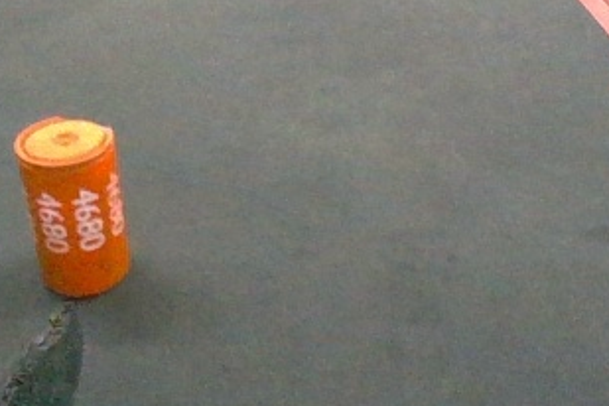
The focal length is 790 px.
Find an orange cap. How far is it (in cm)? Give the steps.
Location: (73, 209)
Edge pixels: (60, 117), (90, 296)
Apparent size = sqrt((90 - 60)^2 + (296 - 117)^2) = 181 px
Actual size ≈ 8.9 cm
Distance = focal length * actual size / apparent size = 790 * 8.9 / 181 = 38.8 cm
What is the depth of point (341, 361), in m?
0.359
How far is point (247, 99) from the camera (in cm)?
59.7
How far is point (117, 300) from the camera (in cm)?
39.0
